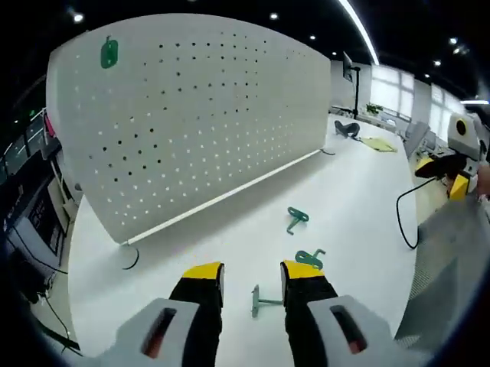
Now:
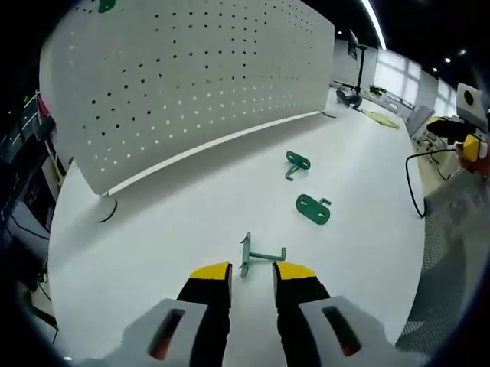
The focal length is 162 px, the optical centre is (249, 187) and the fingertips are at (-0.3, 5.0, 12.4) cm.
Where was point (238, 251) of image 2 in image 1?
[249, 298]
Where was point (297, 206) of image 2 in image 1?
[296, 260]
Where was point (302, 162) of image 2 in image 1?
[302, 216]
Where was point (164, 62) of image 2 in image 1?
[170, 112]
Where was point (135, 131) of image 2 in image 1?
[146, 178]
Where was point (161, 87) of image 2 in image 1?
[170, 137]
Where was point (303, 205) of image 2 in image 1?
[301, 258]
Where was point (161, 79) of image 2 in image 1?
[169, 129]
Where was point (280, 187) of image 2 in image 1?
[282, 243]
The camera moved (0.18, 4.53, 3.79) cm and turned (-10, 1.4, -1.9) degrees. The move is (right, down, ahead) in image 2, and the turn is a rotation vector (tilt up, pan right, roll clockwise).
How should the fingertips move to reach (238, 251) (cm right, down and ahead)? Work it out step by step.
Match in image 1: (249, 298)
Lens distortion: too large to triangulate
Estimated depth ≈ 15.3 cm
Right of the camera ≈ -1.1 cm
Down from the camera ≈ 6.4 cm
From the fingertips = (right, down, depth) − fingertips = (-1.1, 6.4, 15.3) − (-0.3, 5.0, 12.4) = (-0.8, 1.4, 2.9) cm
If I closed now, would that point be between the fingertips? no
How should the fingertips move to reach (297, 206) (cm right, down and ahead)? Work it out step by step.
Match in image 1: (296, 260)
Lens distortion: too large to triangulate
Estimated depth ≈ 18.7 cm
Right of the camera ≈ 5.8 cm
Down from the camera ≈ 2.3 cm
From the fingertips = (right, down, depth) − fingertips = (5.8, 2.3, 18.7) − (-0.3, 5.0, 12.4) = (6.1, -2.7, 6.3) cm
If I closed now, would that point be between the fingertips? no
